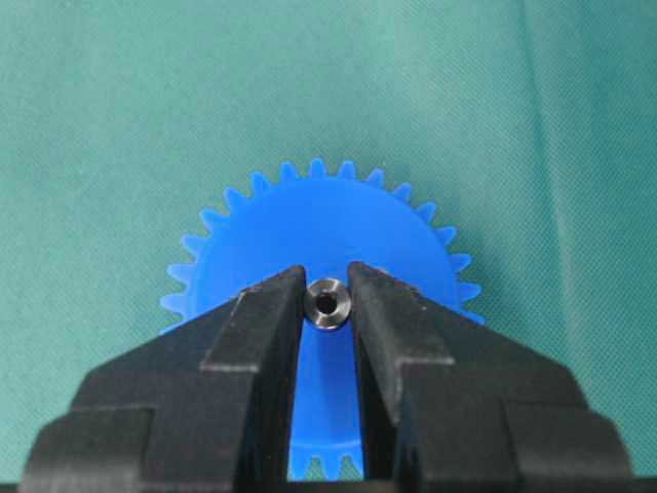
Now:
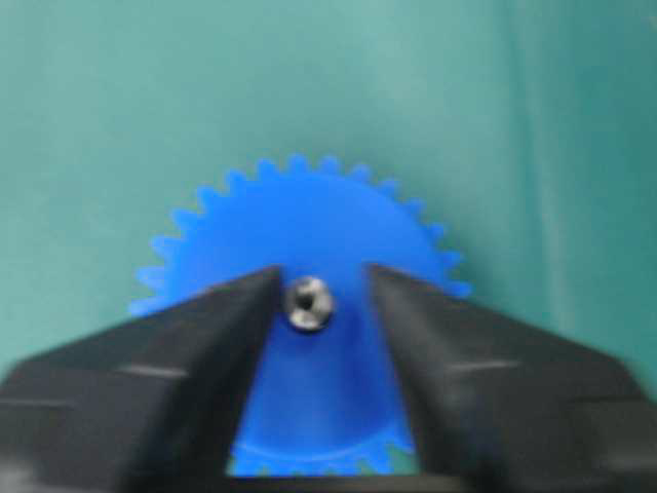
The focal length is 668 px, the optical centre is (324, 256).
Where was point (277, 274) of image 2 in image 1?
[303, 275]
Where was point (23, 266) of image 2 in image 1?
[56, 263]
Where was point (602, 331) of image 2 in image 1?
[611, 331]
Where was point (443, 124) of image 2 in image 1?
[459, 130]
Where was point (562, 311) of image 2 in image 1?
[572, 312]
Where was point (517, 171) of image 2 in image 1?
[531, 176]
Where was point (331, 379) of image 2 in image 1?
[350, 373]
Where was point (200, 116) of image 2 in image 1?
[225, 121]
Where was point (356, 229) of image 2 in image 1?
[375, 231]
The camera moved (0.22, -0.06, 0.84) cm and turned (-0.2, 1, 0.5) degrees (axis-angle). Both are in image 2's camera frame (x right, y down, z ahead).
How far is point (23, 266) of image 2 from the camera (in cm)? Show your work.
Same point in image 1: (56, 263)
Lens distortion: small
With the camera's turn undone = (56, 263) rotated by (0.2, -1, -0.5) degrees = (42, 263)
Shift in x = 42 − 23 = 19 px
Pixels from centre = 42 − 324 = -282 px
Depth = (focal length × move right − pixels from centre × move ahead) ÷ shift = (668 × 0.22 − (-282) × 0.84) ÷ 19 = (146.96 − (-236.88)) ÷ 19 = 383.84 ÷ 19 = 20.2 cm
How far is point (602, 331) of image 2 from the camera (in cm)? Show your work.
Same point in image 1: (611, 331)
Lens distortion: small
With the camera's turn undone = (611, 331) rotated by (0.2, -1, -0.5) degrees = (598, 326)
Shift in y = 326 − 331 = -5 px, too small to triangulate
Estimated depth ≈ 20.8 cm
